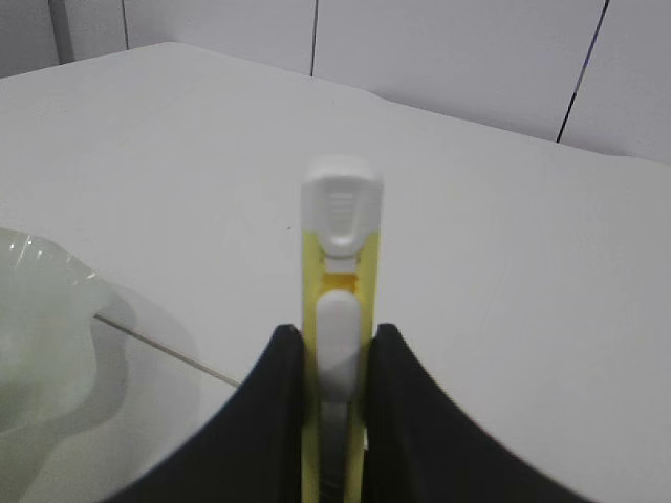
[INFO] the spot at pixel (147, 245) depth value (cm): 42.1
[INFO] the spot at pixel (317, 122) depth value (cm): 70.0
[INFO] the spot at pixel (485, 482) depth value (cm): 6.2
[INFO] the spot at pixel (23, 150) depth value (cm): 54.2
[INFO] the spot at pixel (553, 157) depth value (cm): 66.6
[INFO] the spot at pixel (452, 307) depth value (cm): 38.8
